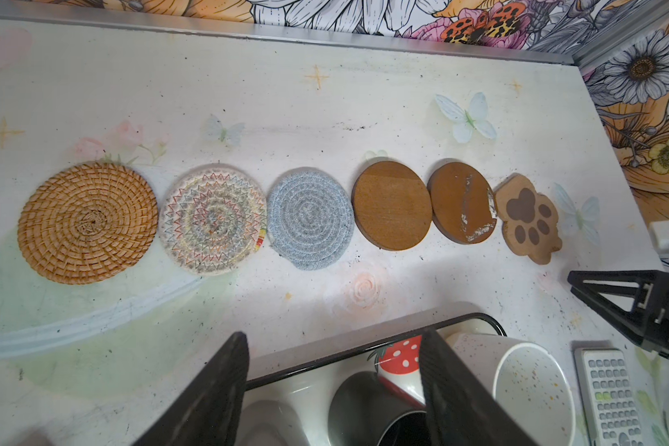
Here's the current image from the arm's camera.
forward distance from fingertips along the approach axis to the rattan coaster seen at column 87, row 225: 15.8 cm
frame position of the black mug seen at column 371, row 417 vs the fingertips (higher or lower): lower
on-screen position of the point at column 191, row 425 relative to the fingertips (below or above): below
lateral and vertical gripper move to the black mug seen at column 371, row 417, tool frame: 2.9 cm to the right; 15.4 cm down
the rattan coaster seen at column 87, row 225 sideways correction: 22.8 cm to the left
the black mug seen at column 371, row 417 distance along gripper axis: 5.5 cm
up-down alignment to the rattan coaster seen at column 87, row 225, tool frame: 5.3 cm down
